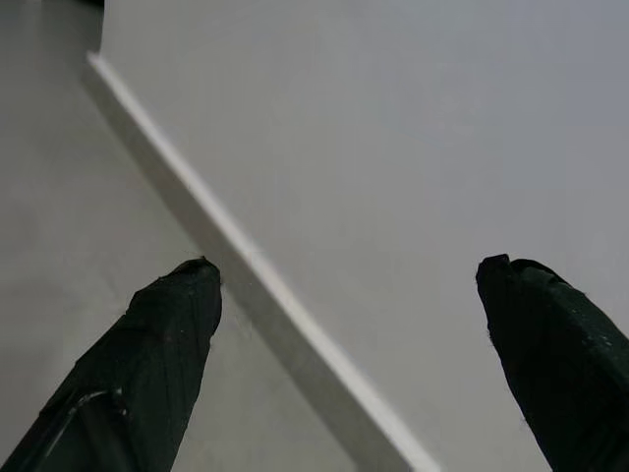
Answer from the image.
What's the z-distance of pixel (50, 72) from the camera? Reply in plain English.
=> 36.8 inches.
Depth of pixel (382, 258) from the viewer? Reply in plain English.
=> Approximately 18.8 inches.
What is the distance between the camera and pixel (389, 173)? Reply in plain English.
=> 17.8 inches.
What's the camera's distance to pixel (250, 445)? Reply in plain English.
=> It's roughly 20.6 inches from the lens.
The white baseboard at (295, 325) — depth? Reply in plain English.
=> 23.3 inches from the camera.
